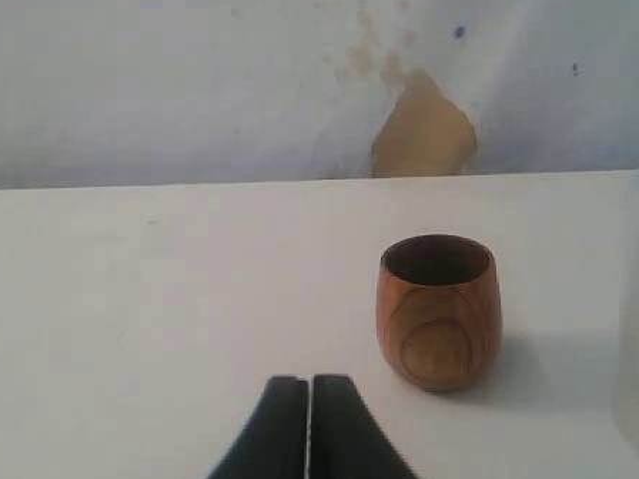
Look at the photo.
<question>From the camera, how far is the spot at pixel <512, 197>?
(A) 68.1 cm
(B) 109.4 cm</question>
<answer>(A) 68.1 cm</answer>
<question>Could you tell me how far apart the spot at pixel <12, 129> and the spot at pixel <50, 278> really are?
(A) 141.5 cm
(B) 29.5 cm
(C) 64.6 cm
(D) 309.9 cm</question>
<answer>(B) 29.5 cm</answer>
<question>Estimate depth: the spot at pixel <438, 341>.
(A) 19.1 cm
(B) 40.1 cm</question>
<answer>(B) 40.1 cm</answer>
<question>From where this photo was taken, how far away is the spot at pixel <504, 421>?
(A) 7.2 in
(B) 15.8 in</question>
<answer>(B) 15.8 in</answer>
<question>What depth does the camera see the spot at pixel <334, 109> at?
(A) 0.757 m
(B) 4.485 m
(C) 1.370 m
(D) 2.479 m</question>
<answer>(A) 0.757 m</answer>
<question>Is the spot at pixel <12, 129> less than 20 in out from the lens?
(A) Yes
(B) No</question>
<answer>(B) No</answer>
